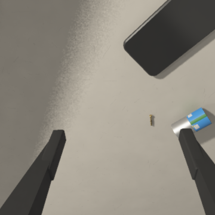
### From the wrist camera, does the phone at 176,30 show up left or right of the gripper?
Right

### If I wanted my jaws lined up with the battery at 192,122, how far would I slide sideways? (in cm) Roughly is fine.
Right 12 cm

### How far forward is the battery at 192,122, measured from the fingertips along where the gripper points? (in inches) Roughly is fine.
~8 in

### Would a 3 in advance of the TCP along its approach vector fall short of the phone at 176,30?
Yep

